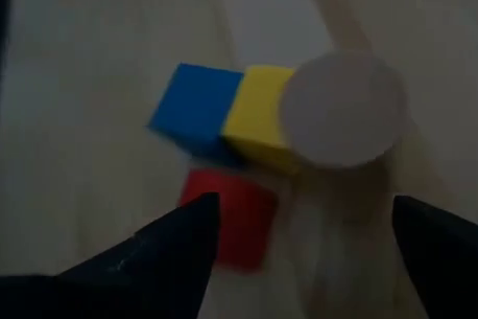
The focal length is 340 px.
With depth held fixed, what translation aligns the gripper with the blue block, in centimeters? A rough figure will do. 4 cm left, then 3 cm up.
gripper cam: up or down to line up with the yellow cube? Up.
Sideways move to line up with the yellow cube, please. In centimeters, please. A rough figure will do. 2 cm left.
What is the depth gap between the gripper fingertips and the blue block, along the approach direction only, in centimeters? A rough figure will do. About 3 cm.
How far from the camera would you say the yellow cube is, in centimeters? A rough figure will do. About 11 cm.
